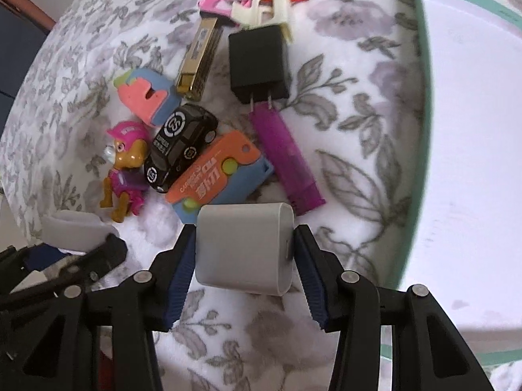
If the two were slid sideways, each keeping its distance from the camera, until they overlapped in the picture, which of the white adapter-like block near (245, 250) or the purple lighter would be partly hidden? The purple lighter
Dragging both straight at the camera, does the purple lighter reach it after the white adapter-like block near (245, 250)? Yes
